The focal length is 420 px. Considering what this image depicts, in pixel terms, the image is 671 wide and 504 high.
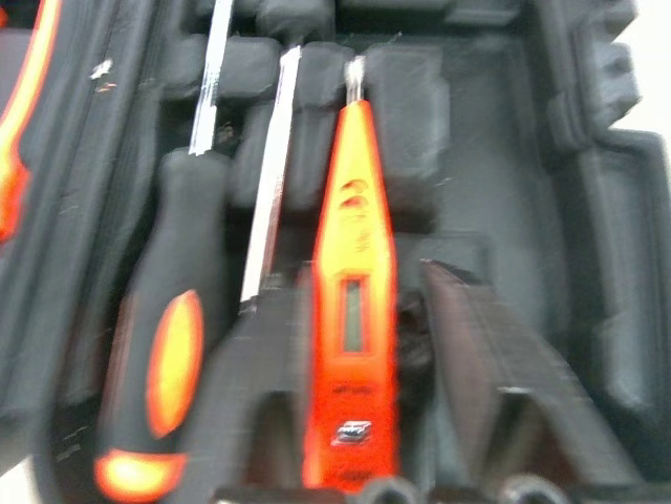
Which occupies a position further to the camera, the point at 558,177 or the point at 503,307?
the point at 558,177

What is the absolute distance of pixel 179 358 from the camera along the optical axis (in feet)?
0.307

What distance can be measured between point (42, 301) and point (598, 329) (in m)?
0.131

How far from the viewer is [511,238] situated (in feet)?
0.389

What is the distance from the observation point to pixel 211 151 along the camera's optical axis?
114mm

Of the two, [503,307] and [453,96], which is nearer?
[503,307]

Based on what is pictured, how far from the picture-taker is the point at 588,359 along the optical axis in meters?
0.098

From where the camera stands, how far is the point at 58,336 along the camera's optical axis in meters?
0.094

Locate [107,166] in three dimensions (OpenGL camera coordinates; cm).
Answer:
(-5.9, 2.3, -10.6)

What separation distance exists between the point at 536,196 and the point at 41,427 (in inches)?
5.47

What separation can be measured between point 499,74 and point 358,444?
0.393 ft

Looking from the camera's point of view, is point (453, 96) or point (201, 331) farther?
point (453, 96)

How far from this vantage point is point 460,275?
96 millimetres

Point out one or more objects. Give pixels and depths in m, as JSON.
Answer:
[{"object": "thin orange tester screwdriver", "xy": [350, 303], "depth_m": 0.089}]

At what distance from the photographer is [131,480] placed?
3.42 inches

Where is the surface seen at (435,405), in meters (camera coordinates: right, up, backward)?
(0.025, -0.037, -0.101)

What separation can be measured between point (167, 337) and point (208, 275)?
0.017 m

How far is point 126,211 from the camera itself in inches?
4.22
